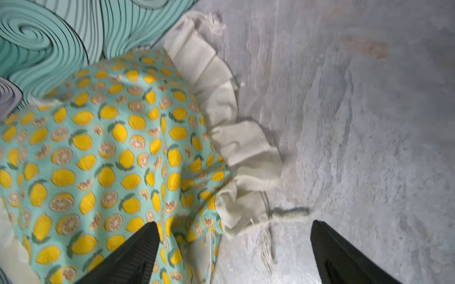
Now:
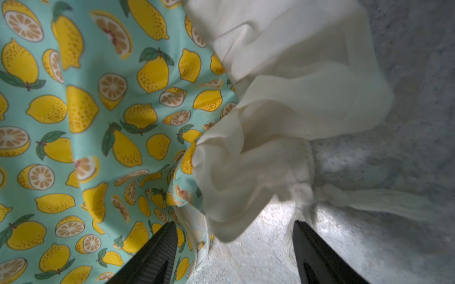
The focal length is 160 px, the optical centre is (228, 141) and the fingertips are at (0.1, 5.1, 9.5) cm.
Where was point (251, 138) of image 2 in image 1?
[239, 192]
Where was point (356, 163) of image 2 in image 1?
[283, 202]
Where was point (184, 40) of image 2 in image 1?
[209, 150]
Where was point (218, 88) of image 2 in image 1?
[222, 169]
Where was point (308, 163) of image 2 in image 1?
[264, 203]
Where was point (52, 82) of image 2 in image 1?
[138, 167]
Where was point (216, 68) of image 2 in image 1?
[220, 160]
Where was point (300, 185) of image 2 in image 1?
[262, 214]
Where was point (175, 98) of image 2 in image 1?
[203, 175]
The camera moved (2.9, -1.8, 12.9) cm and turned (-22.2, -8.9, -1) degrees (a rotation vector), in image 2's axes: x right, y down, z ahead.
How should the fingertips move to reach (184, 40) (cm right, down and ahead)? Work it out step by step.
Match in image 1: (209, 150)
Lens distortion: small, but non-square pixels can throw off triangulation
Depth ≈ 10.2 cm
Right of the camera ≈ -2.8 cm
Down from the camera ≈ -6.0 cm
Offset = (right, down, depth) − fingertips = (-2.8, -6.0, 10.2) − (0.1, 5.1, 9.5) = (-2.9, -11.1, 0.7) cm
Is that point where the fingertips would close? no
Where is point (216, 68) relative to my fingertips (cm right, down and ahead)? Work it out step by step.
Match in image 1: (220, 160)
Lens distortion: small, but non-square pixels can throw off triangulation
Depth ≈ 10.7 cm
Right of the camera ≈ -0.8 cm
Down from the camera ≈ -4.5 cm
Offset = (right, down, depth) − fingertips = (-0.8, -4.5, 10.7) − (0.1, 5.1, 9.5) = (-0.9, -9.6, 1.2) cm
Is that point where the fingertips would close? no
